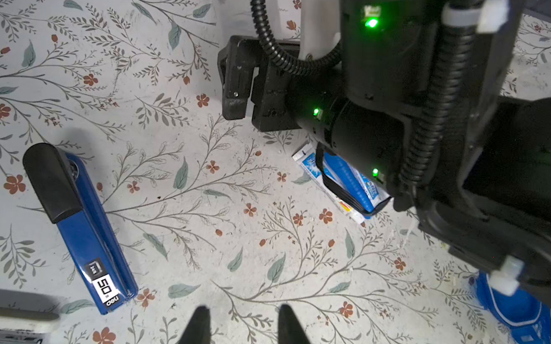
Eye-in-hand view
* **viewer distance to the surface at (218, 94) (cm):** 34
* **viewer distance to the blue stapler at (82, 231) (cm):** 22
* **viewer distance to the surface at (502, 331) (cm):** 39
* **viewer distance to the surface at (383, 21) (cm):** 11
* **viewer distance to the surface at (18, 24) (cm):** 28
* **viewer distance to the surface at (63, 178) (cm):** 21
